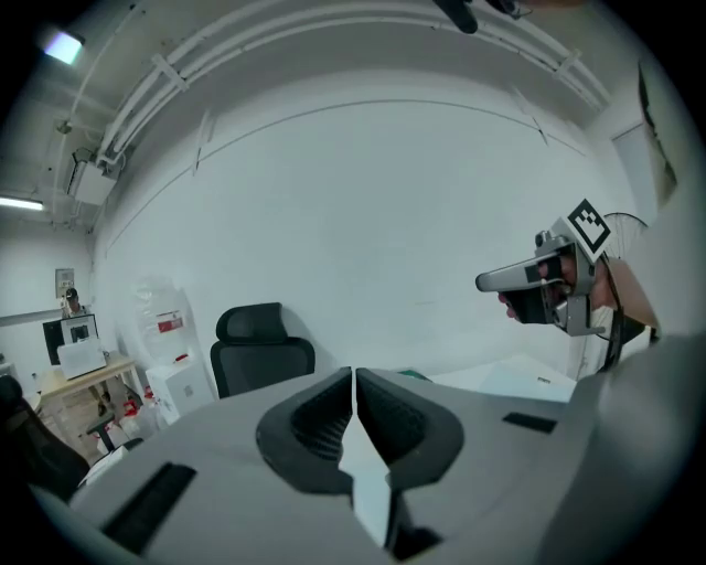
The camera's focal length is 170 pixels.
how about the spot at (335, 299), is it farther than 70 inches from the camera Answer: No
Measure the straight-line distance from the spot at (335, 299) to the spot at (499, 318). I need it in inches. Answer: 30.6 inches
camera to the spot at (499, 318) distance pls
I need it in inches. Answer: 25.3 inches
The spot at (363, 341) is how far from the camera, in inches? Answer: 27.7 inches
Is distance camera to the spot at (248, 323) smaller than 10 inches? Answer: No
